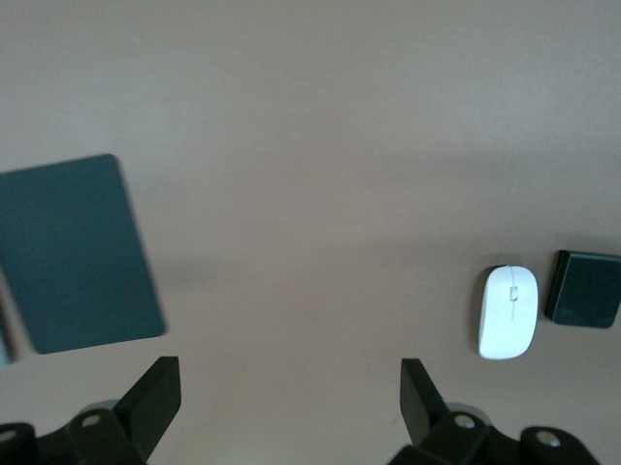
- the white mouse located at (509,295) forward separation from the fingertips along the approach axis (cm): 24
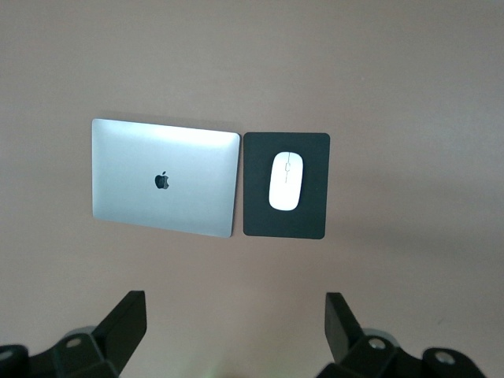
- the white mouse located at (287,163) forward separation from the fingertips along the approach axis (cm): 42
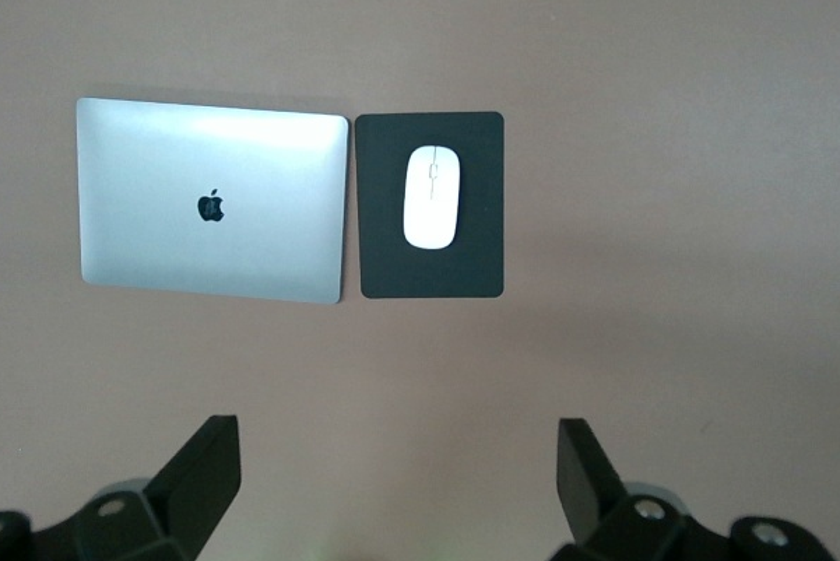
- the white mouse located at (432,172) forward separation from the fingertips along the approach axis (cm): 44
